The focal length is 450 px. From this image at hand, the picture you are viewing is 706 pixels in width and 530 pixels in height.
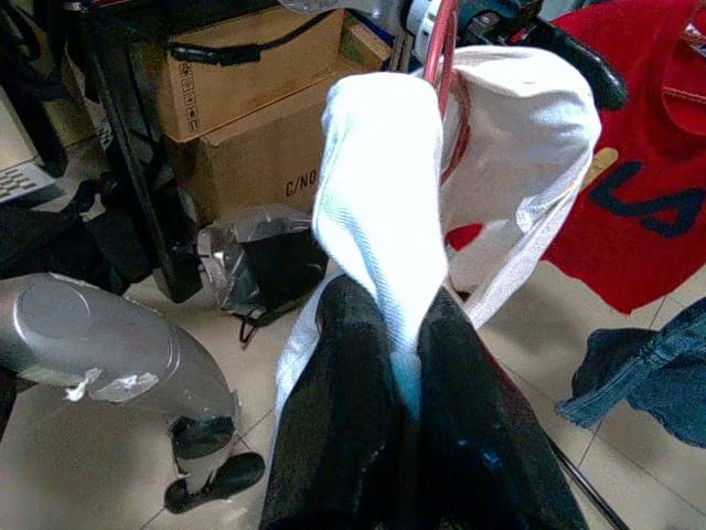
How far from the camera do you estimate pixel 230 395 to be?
1.919 feet

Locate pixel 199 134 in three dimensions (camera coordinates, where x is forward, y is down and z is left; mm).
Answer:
(925, -255, 310)

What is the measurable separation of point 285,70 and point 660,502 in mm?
1166

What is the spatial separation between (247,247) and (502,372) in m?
0.974

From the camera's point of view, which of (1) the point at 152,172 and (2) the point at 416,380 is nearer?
(2) the point at 416,380

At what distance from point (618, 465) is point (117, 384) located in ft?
3.138

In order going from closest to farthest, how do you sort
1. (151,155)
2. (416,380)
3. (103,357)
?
(416,380), (103,357), (151,155)

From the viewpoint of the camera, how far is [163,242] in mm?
980

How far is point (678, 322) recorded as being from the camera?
41.2cm

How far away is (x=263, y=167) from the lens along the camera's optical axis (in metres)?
1.028

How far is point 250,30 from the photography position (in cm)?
86.8

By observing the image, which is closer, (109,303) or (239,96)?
(109,303)

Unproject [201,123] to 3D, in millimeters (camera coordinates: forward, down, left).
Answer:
(914, -275, 302)

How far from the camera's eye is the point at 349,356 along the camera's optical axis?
0.063 m

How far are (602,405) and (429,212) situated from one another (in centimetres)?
51.2

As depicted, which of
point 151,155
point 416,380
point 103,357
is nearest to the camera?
point 416,380

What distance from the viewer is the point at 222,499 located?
0.813m

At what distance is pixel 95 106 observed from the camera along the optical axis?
0.786 meters

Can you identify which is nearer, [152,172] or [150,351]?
[150,351]

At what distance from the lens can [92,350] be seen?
1.170 feet

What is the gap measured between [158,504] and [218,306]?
0.421 metres

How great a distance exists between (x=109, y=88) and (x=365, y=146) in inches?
31.87

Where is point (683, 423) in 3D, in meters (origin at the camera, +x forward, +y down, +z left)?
(0.482, 0.183, -0.368)
